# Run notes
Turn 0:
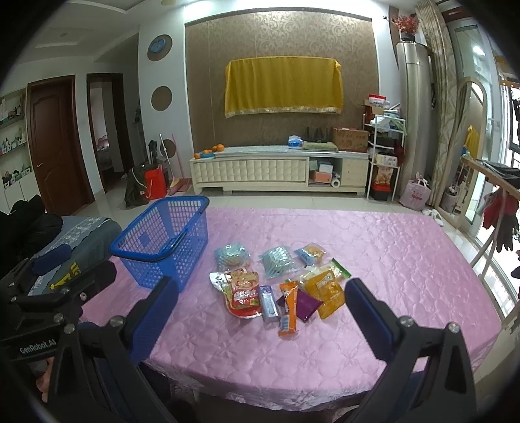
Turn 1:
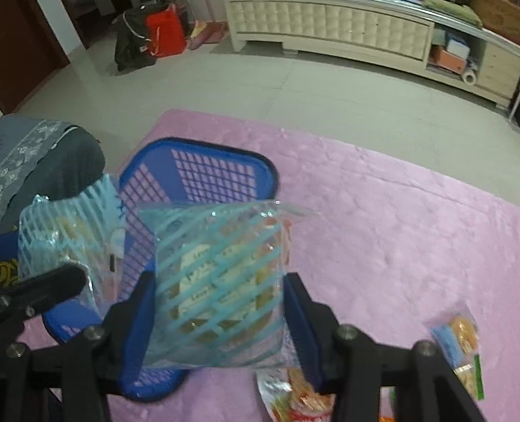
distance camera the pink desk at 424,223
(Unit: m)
0.37
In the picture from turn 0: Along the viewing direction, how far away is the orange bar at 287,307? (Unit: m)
0.33
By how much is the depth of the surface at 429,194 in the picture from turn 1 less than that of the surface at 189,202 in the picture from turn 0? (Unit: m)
0.14
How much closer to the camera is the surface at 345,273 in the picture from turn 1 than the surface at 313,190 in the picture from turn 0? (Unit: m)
1.48
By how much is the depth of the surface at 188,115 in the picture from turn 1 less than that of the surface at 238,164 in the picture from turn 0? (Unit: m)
1.23
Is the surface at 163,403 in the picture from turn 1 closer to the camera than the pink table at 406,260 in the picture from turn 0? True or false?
true
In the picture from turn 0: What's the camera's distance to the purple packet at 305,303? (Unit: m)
0.35
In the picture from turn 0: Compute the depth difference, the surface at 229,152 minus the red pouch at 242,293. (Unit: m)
1.40
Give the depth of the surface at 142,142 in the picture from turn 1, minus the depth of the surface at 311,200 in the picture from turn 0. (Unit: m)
-1.22
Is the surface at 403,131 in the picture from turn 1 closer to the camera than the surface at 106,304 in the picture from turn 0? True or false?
false
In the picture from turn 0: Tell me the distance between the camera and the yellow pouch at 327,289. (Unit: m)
0.35
